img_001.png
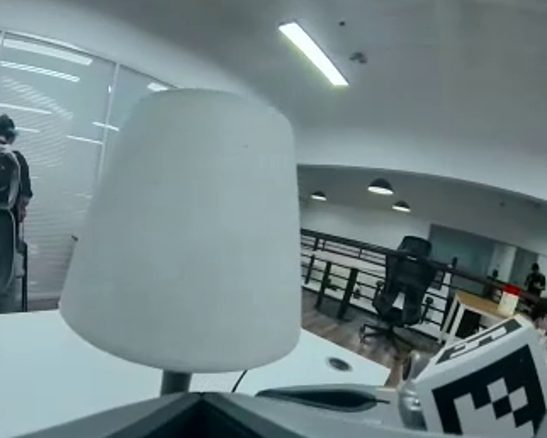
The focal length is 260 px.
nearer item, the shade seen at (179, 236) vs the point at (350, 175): the shade seen at (179, 236)
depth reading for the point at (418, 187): 4.35 meters
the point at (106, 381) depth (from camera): 0.28 meters
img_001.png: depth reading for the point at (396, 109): 3.44 meters
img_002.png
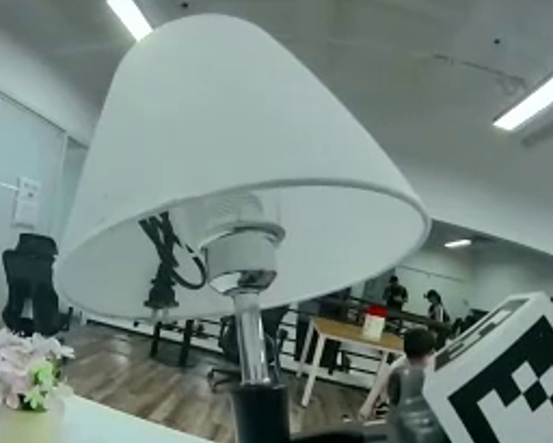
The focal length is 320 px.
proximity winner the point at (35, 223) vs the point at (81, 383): the point at (81, 383)
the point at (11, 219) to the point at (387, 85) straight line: 4.01 meters
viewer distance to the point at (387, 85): 3.71 meters
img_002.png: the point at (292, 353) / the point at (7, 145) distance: 3.81 meters
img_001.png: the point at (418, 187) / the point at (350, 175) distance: 1.17 meters
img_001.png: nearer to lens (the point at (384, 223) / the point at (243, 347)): the point at (243, 347)
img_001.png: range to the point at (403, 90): 3.36 meters
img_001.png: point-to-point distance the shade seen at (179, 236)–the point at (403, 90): 4.07 meters
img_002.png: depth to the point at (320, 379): 3.60 meters
